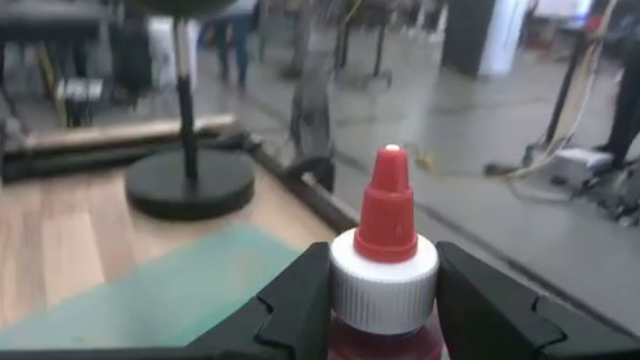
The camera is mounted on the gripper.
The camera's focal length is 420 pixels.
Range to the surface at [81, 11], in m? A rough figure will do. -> 0.96m
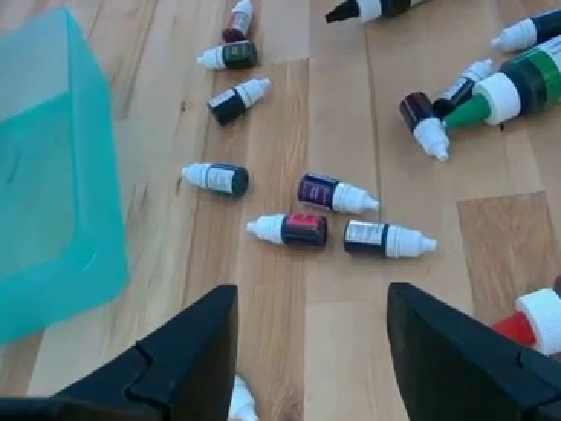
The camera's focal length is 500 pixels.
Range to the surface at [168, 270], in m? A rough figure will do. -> 0.32m
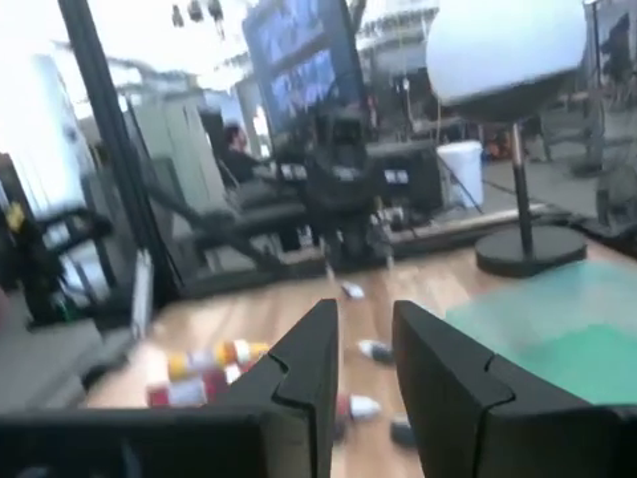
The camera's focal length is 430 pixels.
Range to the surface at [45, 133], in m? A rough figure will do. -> 3.95m
